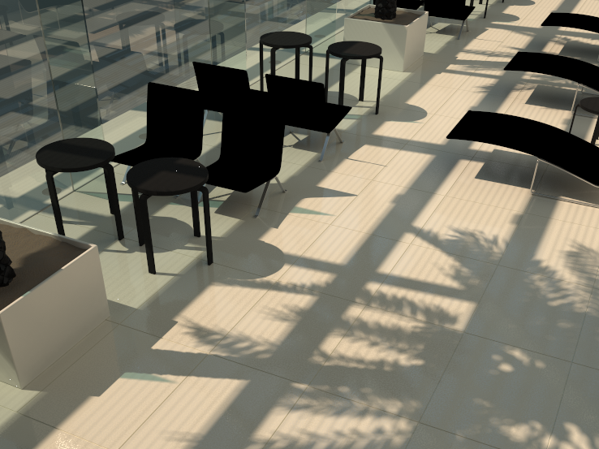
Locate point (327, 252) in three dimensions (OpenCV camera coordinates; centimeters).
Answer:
(26, 26, 654)

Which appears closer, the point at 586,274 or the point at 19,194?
the point at 586,274

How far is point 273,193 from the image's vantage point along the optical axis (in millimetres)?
7598

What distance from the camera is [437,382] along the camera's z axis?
4960 mm

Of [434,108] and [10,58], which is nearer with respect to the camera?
[10,58]

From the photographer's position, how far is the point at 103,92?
25.4 feet

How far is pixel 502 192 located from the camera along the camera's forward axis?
7709 mm

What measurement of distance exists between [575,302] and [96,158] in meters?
4.27

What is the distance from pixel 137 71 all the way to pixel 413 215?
345cm

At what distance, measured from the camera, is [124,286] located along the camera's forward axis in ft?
19.7

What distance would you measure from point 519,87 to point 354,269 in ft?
18.7

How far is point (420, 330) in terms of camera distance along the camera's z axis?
18.1 ft

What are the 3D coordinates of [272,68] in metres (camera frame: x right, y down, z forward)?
(-0.35, -1.97, 9.69)

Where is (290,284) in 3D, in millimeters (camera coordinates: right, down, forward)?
(-73, 513, 6072)

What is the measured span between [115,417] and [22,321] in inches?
35.6

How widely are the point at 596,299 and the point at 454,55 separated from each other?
6973mm

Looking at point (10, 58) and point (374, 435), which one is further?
point (10, 58)

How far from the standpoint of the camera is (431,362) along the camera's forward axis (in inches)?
203

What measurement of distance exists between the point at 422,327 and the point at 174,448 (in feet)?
7.32

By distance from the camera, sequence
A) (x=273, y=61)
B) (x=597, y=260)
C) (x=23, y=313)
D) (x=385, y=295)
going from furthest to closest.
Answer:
(x=273, y=61) → (x=597, y=260) → (x=385, y=295) → (x=23, y=313)

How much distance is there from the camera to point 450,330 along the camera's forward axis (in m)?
5.52

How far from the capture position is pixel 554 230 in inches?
276

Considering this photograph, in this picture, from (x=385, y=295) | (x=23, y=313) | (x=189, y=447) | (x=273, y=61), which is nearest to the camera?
(x=189, y=447)
